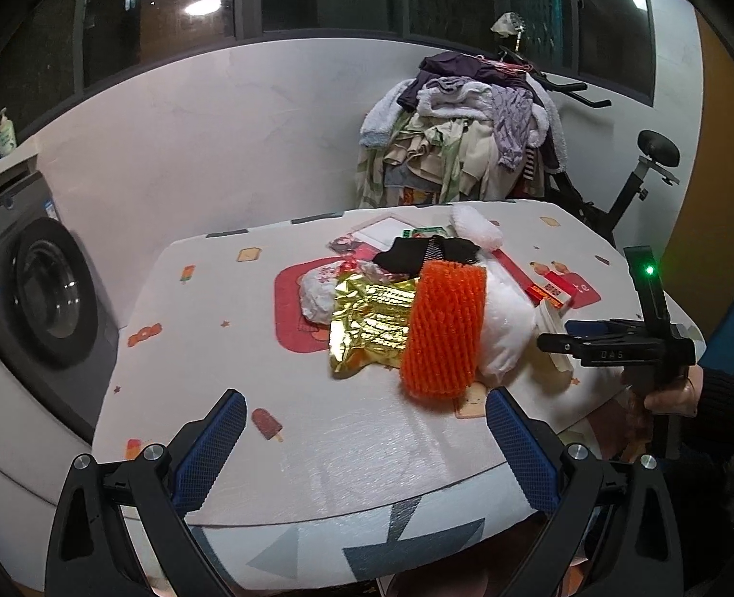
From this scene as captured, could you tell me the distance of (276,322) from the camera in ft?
1.183

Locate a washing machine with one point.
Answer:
(43,298)

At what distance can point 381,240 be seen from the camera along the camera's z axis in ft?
1.630

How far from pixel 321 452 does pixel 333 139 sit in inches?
45.65

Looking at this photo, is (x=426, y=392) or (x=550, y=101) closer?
(x=426, y=392)

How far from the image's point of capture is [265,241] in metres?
0.517

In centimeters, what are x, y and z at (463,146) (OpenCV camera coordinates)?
(29.7, -47.1, 79.5)

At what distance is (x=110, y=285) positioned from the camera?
90.4cm

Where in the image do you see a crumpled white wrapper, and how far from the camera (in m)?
(317, 296), 0.352 m

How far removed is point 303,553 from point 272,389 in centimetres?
16.8

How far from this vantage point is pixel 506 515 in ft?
0.610

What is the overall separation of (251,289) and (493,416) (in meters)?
0.382

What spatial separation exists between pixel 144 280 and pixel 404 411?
4.022ft

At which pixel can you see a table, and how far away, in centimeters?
(366, 447), 24.0 centimeters

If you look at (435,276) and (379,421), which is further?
(379,421)

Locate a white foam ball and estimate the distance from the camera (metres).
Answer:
(478, 228), 0.452 metres

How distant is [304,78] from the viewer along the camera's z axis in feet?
2.862

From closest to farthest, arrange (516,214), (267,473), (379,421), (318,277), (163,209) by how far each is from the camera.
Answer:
(267,473), (379,421), (318,277), (516,214), (163,209)

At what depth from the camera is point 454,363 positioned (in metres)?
0.243

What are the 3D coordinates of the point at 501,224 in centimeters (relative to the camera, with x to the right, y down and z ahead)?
(28.1, -15.5, 56.1)

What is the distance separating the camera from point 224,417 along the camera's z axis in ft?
0.299
